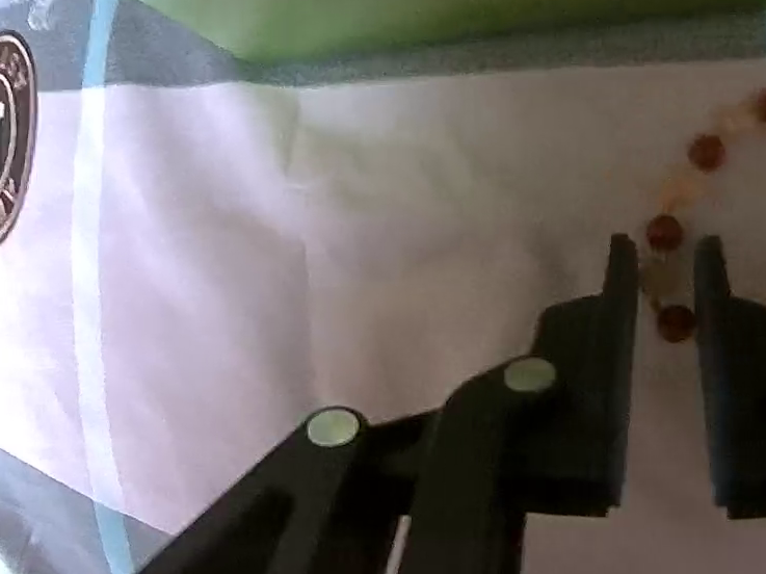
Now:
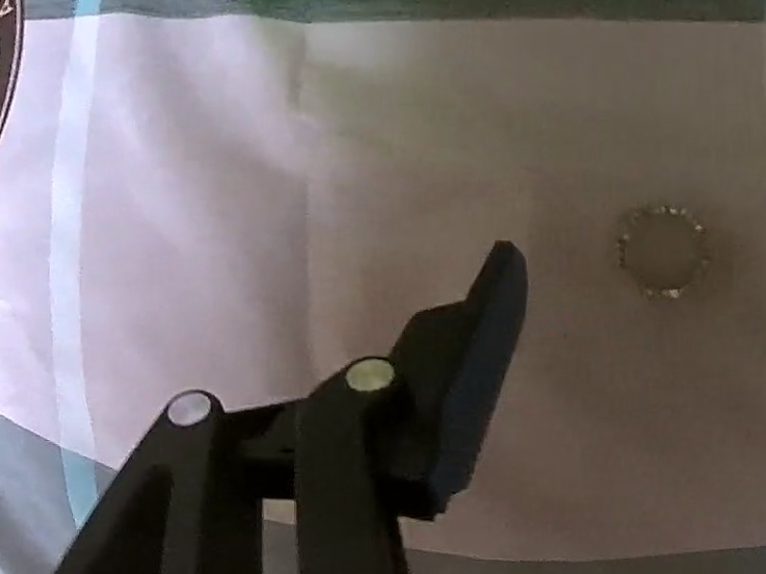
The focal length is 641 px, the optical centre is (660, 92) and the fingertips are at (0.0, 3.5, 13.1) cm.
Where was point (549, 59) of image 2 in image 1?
[539, 116]
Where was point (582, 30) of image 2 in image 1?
[572, 83]
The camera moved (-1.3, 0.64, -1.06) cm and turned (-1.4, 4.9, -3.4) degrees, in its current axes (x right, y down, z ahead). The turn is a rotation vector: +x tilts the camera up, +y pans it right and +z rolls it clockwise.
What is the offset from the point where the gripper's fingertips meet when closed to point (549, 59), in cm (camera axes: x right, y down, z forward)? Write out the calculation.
Match in image 1: (539, 116)
Lens distortion: small
Without the rotation = (539, 116) rotated by (1.4, -4.9, 3.4) degrees = (480, 92)
Shift in x = 480 - 549 = -69 px
Pixels from centre = 480 - 660 = -180 px
Depth = (focal length * move right - pixels from centre * move ahead) / shift = (641 * (-1.3) - (-180) * (-1.06)) / (-69) = (-833.3 - 190.8) / (-69) = -1024.1 / (-69) = 14.8 cm
Right of the camera = (x - centre x) * depth / focal length = (549 - 660) * 14.8 / 641 = -2.6 cm
Down from the camera = (y - centre y) * depth / focal length = (59 - 92) * 14.8 / 641 = -0.8 cm
Offset = (right, down, depth) - fingertips = (-2.6, -0.8, 14.8) - (0.0, 3.5, 13.1) = (-2.6, -4.3, 1.7) cm
Between the fingers? no
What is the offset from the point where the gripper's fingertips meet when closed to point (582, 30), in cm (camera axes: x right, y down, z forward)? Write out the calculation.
Match in image 1: (572, 83)
Lens distortion: small
Without the rotation = (572, 83) rotated by (1.4, -4.9, 3.4) degrees = (516, 60)
Shift in x = 516 - 582 = -66 px
Pixels from centre = 516 - 660 = -144 px
Depth = (focal length * move right - pixels from centre * move ahead) / shift = (641 * (-1.3) - (-144) * (-1.06)) / (-66) = (-833.3 - 152.64) / (-66) = -985.94 / (-66) = 14.9 cm
Right of the camera = (x - centre x) * depth / focal length = (582 - 660) * 14.9 / 641 = -1.8 cm
Down from the camera = (y - centre y) * depth / focal length = (30 - 92) * 14.9 / 641 = -1.4 cm
Offset = (right, down, depth) - fingertips = (-1.8, -1.4, 14.9) - (0.0, 3.5, 13.1) = (-1.8, -4.9, 1.8) cm
Between the fingers? no
